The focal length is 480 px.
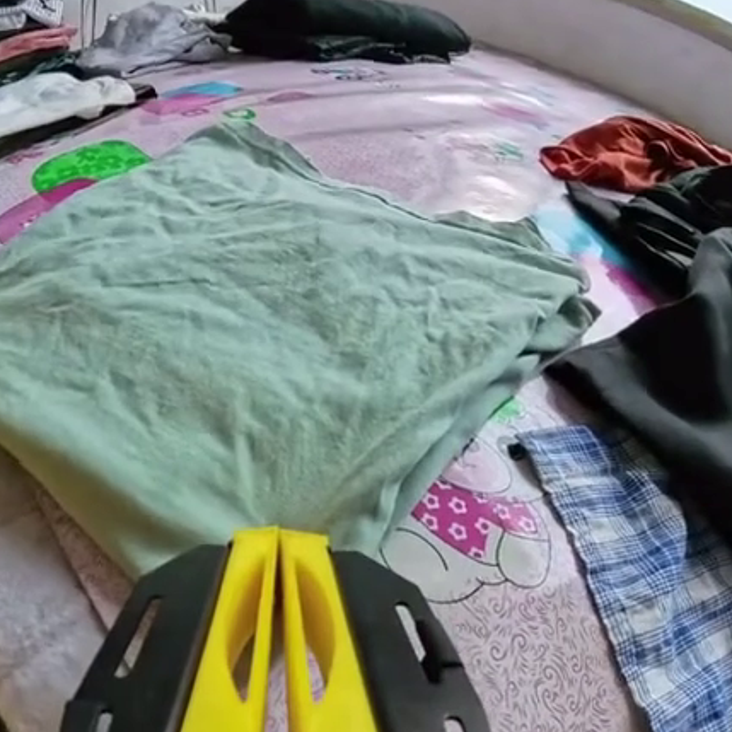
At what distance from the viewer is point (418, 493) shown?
25.5cm

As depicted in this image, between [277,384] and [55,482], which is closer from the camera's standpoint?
[55,482]

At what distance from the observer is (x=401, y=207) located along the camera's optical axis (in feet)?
1.729

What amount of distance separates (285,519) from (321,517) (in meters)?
0.018

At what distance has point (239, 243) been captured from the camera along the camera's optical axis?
370 millimetres

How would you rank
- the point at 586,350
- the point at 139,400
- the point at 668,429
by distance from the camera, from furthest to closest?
1. the point at 586,350
2. the point at 668,429
3. the point at 139,400

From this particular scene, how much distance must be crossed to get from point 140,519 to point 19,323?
7.34 inches

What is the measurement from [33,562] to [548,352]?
0.377m

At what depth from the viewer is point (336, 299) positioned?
33.3cm

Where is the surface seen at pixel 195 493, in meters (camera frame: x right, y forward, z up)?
(-0.081, 0.216, -0.059)

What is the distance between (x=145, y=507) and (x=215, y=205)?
1.042 ft

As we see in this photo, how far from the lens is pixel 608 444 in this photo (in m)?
0.323

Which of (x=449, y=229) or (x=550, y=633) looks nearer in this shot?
(x=550, y=633)

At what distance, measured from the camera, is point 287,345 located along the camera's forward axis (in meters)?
0.296

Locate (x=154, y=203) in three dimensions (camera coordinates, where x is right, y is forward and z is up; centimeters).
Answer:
(-18.3, 42.2, 16.0)

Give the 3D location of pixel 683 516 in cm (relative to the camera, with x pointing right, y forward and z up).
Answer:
(21.7, 28.4, -8.0)

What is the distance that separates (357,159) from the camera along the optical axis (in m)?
0.644

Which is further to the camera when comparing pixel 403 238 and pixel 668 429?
pixel 403 238

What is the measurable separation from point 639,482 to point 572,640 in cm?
12.6

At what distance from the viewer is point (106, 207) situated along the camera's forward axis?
15.93 inches

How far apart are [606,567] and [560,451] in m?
0.082

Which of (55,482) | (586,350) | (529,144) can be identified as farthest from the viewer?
(529,144)

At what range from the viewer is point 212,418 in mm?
248
